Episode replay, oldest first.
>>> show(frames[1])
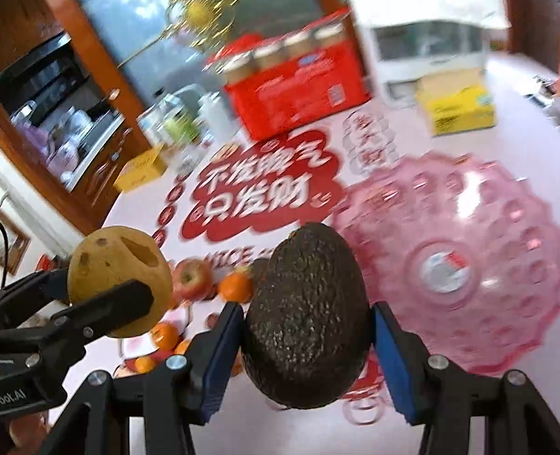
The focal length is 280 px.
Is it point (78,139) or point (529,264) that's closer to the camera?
point (529,264)
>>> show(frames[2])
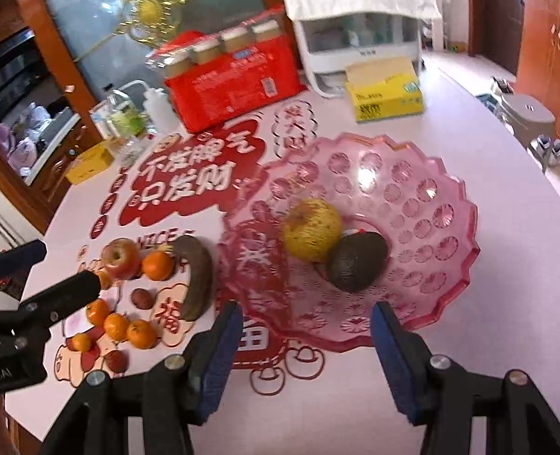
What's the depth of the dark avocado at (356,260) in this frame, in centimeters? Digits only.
26.2
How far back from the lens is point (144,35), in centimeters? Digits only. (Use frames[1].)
58.2
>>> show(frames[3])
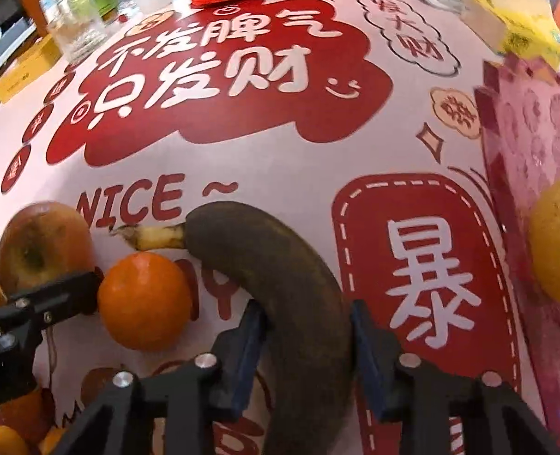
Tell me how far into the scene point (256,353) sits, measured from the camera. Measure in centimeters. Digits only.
9.6
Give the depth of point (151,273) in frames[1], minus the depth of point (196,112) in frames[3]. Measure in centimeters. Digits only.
-5.3
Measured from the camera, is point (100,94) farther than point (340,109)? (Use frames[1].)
yes
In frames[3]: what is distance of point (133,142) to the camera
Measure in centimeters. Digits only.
18.2
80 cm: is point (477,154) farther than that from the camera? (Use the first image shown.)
no
